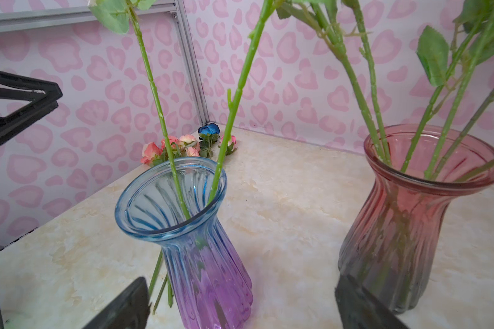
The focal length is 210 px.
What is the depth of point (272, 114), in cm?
70.8
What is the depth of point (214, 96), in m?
0.841
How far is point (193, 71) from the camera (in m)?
0.819
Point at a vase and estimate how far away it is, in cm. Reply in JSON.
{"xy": [211, 283], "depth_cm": 22.3}
